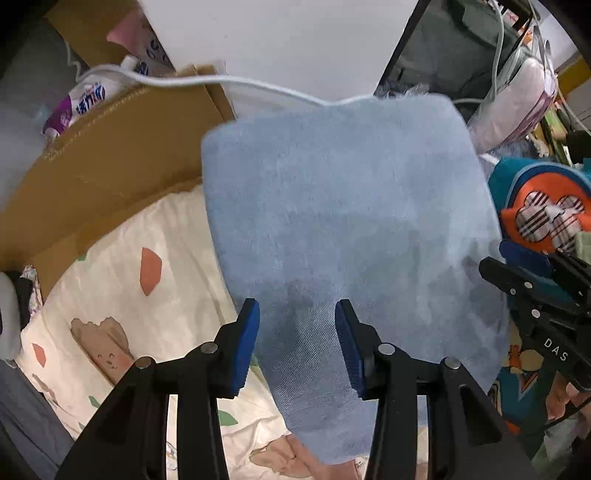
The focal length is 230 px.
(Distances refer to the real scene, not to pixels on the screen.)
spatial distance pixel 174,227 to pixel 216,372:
13 inches
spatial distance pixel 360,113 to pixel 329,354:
7 inches
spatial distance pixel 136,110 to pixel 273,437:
21 inches
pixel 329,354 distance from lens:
5 inches
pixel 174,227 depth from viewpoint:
13 inches
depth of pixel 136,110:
7 inches
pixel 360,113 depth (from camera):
6 inches
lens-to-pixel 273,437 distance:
12 inches
